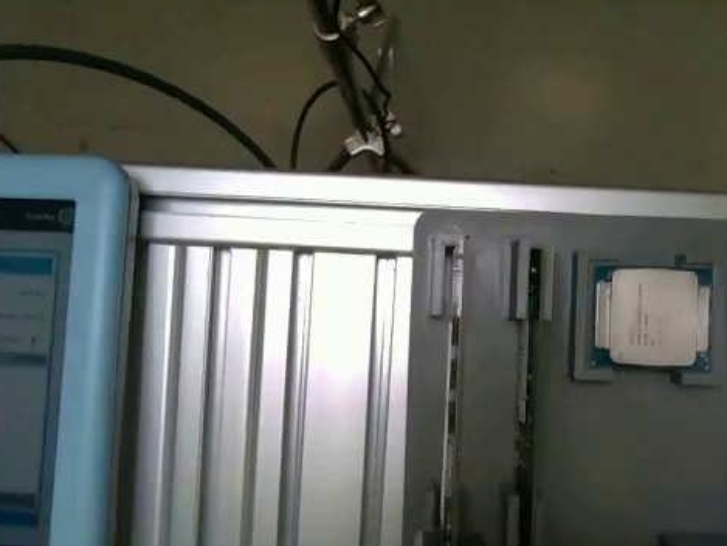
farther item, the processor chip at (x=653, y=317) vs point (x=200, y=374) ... point (x=200, y=374)
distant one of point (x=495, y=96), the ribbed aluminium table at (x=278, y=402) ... point (x=495, y=96)
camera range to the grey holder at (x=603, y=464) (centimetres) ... 26.7
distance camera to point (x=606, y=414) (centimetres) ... 26.8
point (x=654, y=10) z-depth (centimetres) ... 113.5
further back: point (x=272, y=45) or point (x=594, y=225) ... point (x=272, y=45)
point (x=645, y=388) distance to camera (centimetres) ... 26.8
